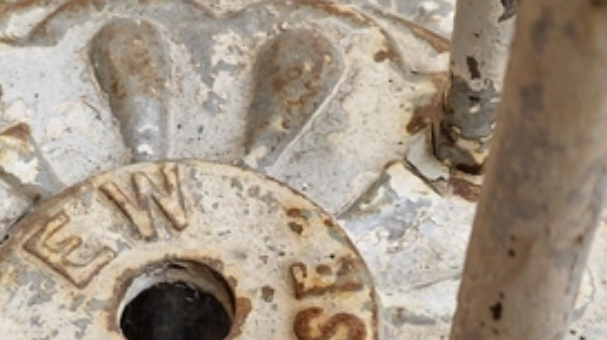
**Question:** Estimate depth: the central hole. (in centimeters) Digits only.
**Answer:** 62.0

